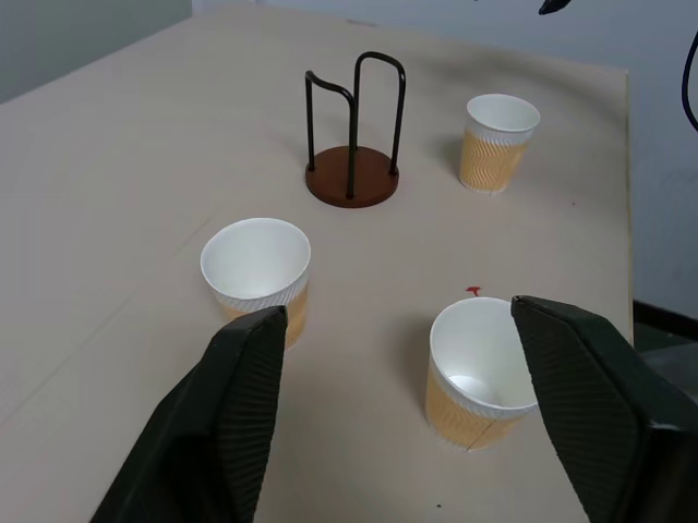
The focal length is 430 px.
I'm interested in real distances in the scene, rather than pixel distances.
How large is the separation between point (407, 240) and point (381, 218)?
36 mm

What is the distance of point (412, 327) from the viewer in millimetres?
335

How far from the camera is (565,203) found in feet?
1.442

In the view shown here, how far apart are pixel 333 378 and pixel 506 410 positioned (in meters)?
0.128

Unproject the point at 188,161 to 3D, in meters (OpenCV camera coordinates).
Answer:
(-0.172, -0.109, 0.460)

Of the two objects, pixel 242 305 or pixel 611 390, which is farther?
pixel 242 305

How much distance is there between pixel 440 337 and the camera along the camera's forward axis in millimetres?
254

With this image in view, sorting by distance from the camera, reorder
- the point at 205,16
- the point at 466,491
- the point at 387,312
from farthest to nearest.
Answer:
1. the point at 205,16
2. the point at 387,312
3. the point at 466,491

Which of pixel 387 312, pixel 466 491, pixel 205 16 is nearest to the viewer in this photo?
pixel 466 491

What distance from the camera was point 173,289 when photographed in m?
0.348

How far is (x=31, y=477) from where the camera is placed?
0.252 meters

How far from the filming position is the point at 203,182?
0.439 m

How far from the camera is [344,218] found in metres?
0.415

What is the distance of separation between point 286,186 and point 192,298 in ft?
0.514

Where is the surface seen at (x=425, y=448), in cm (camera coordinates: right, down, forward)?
(4.8, 11.7, 26.9)

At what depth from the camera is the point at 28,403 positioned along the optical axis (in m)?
0.283

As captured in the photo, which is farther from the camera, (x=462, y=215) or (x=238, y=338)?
(x=462, y=215)

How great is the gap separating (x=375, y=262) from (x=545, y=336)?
0.965 feet

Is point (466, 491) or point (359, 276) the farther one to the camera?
point (359, 276)

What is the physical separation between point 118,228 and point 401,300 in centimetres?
26.5

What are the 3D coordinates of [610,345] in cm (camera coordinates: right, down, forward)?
(4.4, 1.4, 7.2)

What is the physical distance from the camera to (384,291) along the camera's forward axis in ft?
1.177

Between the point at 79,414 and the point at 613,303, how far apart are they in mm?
407
